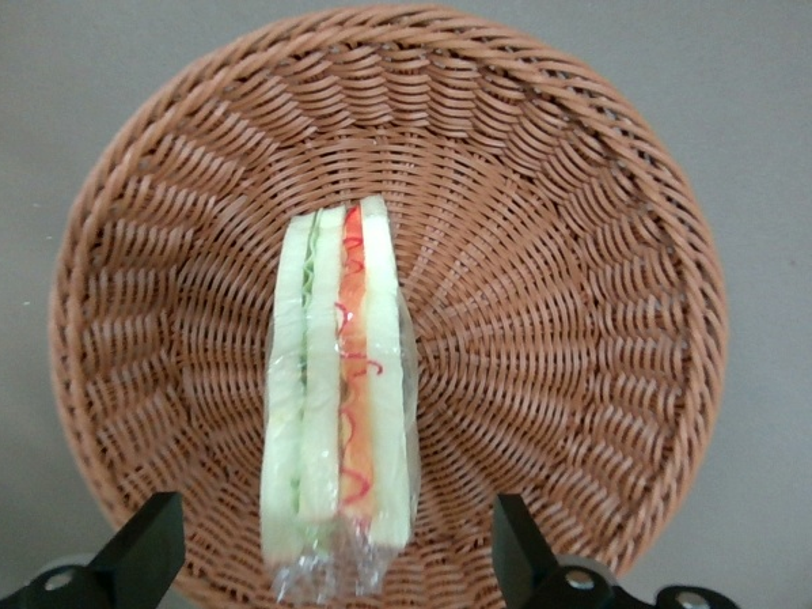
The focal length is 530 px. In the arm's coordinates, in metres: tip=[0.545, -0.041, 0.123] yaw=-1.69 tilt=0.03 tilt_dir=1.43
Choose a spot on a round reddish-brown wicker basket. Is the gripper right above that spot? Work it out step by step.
Round reddish-brown wicker basket: pixel (569, 272)
Spot straight below the gripper: (342, 499)
Error right in the picture ≈ 0.103 m
Error up in the picture ≈ 0.065 m
Picture right, in the arm's axes = (cos(yaw), sin(yaw)) = (cos(-1.69), sin(-1.69)) = (-0.119, -0.993)
Picture up, in the arm's axes = (-sin(yaw), cos(yaw)) = (0.993, -0.119)
Move = error right * picture right + error up * picture up = 0.103 * (-0.119, -0.993) + 0.065 * (0.993, -0.119) = (0.052, -0.110) m
Goal = tip + move = (0.545, -0.041) + (0.052, -0.110) = (0.597, -0.151) m
Length of the move = sqrt(0.052^2 + (-0.110)^2) = 0.122 m
Lined up (within 0.02 m)? 0.122 >= 0.02, so no
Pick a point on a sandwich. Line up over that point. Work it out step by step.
Sandwich: pixel (340, 409)
Spot straight below the gripper: (342, 499)
Error right in the picture ≈ -0.003 m
Error up in the picture ≈ 0.023 m
Picture right, in the arm's axes = (cos(yaw), sin(yaw)) = (cos(-1.69), sin(-1.69)) = (-0.119, -0.993)
Picture up, in the arm's axes = (-sin(yaw), cos(yaw)) = (0.993, -0.119)
Move = error right * picture right + error up * picture up = -0.003 * (-0.119, -0.993) + 0.023 * (0.993, -0.119) = (0.023, 0.000) m
Goal = tip + move = (0.545, -0.041) + (0.023, 0.000) = (0.568, -0.041) m
Length of the move = sqrt(0.023^2 + 0.000^2) = 0.023 m
Lined up before the move (within 0.02 m)? 0.023 >= 0.02, so no
